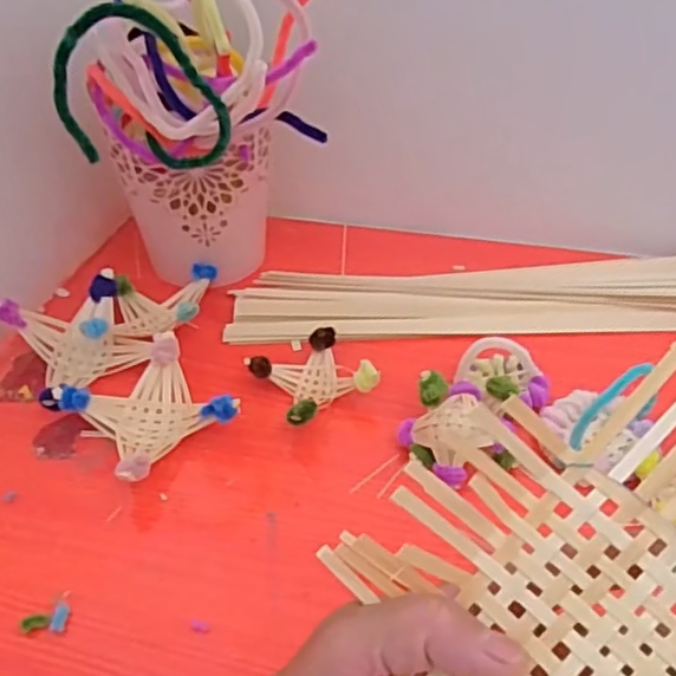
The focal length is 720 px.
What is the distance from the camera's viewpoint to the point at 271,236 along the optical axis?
0.611 meters

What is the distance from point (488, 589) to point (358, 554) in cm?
4.3

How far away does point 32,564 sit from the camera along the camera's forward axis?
378 mm

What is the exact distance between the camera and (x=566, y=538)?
223 millimetres

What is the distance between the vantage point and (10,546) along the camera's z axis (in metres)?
0.388

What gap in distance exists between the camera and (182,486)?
1.383 ft

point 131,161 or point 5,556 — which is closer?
point 5,556

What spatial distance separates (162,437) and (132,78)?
0.720 ft

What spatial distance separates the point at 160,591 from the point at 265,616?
0.058 m

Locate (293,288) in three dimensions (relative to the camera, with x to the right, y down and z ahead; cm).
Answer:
(-3.4, -3.6, 54.8)

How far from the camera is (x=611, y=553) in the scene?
0.219 m

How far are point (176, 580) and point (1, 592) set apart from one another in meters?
0.092

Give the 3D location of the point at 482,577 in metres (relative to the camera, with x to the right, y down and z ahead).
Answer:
(0.046, 0.077, 0.226)

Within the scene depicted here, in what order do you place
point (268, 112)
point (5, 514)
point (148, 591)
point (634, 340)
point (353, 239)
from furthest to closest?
point (353, 239), point (634, 340), point (268, 112), point (5, 514), point (148, 591)

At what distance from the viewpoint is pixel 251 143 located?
50.7 centimetres

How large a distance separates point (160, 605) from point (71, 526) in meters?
0.078

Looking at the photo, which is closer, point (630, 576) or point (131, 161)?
point (630, 576)

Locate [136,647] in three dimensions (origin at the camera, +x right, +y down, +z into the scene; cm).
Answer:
(-10.0, 15.3, 34.2)

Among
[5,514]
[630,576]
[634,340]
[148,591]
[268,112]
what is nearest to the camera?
[630,576]

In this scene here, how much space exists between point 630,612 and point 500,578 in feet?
0.128

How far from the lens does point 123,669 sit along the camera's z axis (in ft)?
1.092

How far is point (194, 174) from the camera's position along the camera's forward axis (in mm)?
495

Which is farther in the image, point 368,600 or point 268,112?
point 268,112
